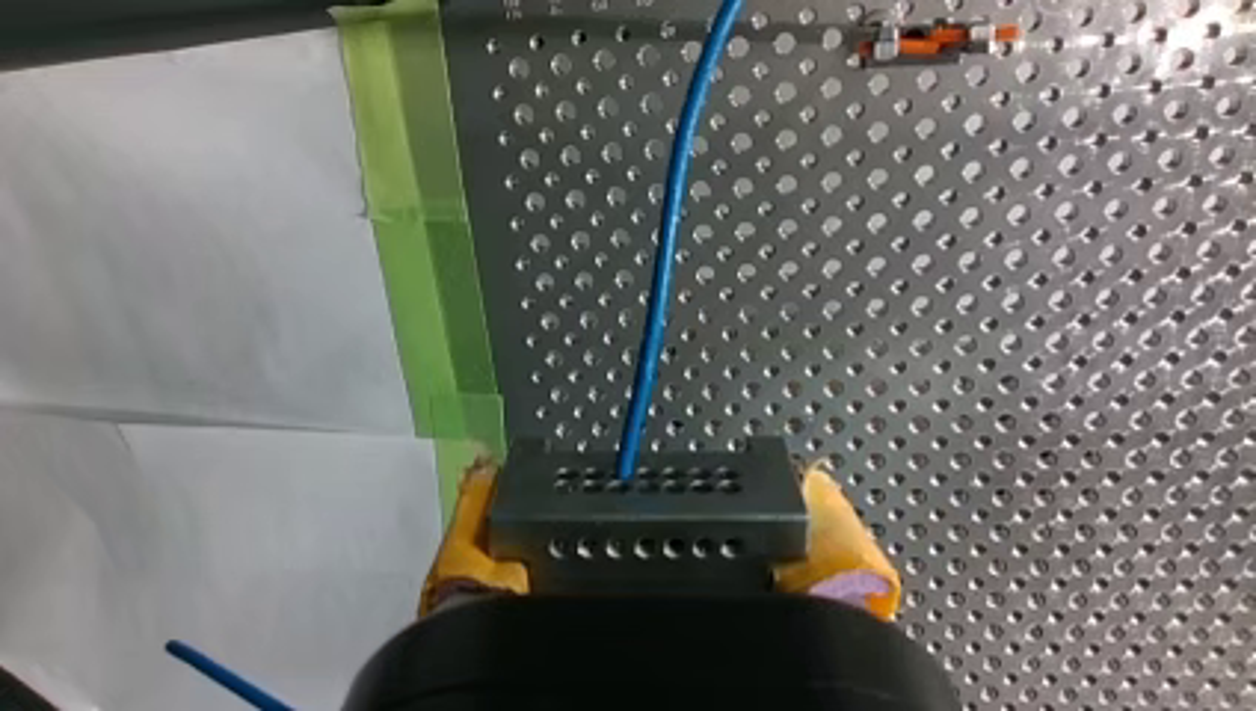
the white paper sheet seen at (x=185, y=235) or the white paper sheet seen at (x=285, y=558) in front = white paper sheet seen at (x=185, y=235)
